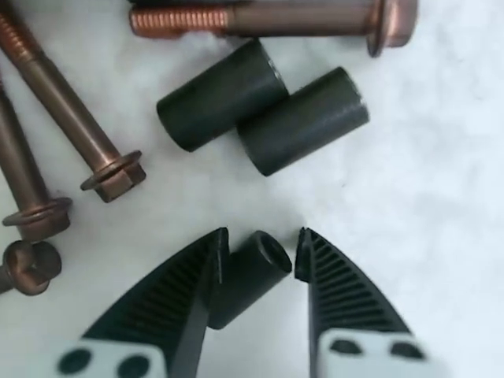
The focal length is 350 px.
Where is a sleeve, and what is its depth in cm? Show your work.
Location: (250, 272)
Edge pixels: (227, 264), (257, 300)
Apparent size = sqrt((257 - 227)^2 + (300 - 264)^2) = 47 px
Real size ≈ 1.6 cm
Depth = focal length * real size / apparent size = 350 * 1.6 / 47 = 11.9 cm
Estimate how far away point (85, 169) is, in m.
0.121
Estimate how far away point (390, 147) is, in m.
0.113
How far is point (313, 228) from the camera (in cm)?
12.4
